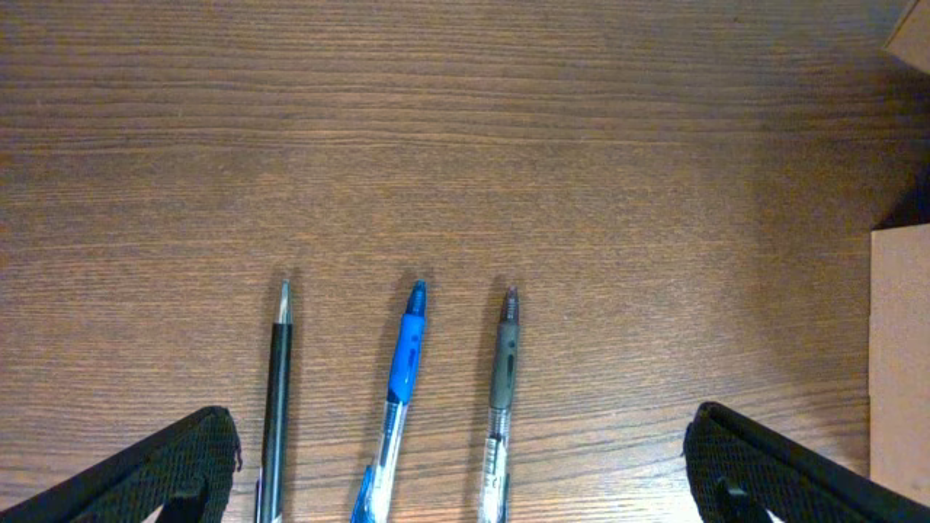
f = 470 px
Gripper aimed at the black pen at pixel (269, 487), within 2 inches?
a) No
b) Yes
a
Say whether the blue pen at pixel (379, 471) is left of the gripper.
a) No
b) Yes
b
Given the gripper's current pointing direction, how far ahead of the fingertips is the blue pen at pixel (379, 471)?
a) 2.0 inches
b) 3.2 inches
b
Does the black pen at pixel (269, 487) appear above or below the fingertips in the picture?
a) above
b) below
b
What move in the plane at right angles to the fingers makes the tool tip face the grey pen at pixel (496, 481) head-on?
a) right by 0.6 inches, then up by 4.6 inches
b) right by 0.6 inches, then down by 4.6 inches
b
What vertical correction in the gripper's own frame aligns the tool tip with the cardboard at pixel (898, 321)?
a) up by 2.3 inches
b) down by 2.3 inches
b
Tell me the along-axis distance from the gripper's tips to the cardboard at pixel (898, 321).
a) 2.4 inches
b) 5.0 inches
b
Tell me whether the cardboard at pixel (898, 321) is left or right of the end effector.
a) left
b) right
b
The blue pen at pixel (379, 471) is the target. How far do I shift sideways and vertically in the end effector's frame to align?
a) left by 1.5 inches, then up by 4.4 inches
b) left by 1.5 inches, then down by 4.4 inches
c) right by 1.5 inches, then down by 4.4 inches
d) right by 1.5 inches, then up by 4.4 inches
b
